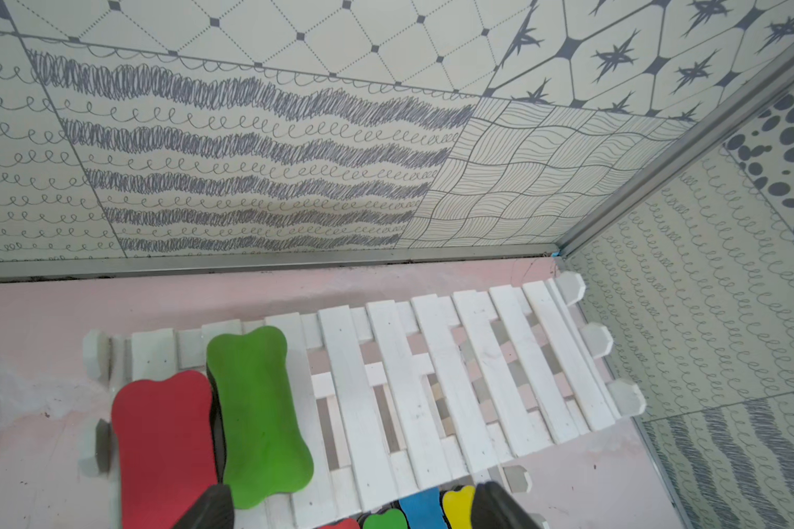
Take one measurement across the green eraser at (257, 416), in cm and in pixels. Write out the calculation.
Real size ≈ 3.0 cm
Edge pixels: (222, 424), (295, 408)
Apparent size = √((295 - 222)² + (424 - 408)²) = 75 px
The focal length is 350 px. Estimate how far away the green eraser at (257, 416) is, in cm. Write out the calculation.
Distance from the camera = focal length × real size / apparent size = 350 × 3.0 / 75 = 14.0 cm
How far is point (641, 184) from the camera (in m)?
0.596
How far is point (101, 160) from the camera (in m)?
0.359
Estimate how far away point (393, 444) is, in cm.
19.7
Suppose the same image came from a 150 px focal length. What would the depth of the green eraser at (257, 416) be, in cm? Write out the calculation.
Distance from the camera = focal length × real size / apparent size = 150 × 3.0 / 75 = 6.0 cm
